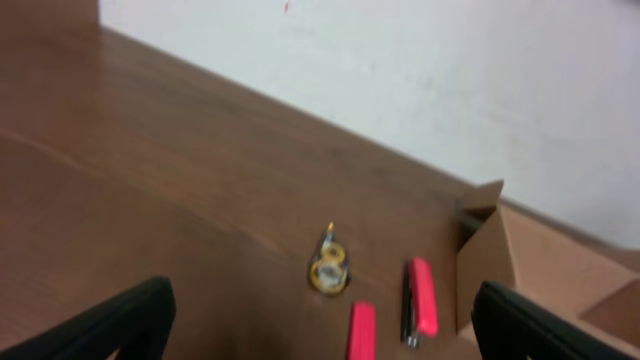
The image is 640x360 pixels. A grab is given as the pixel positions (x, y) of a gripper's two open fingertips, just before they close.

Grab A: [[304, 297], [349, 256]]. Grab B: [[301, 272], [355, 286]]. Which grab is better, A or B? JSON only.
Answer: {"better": "B", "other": "slips"}

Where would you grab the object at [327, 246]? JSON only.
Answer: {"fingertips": [[293, 255], [366, 287]]}

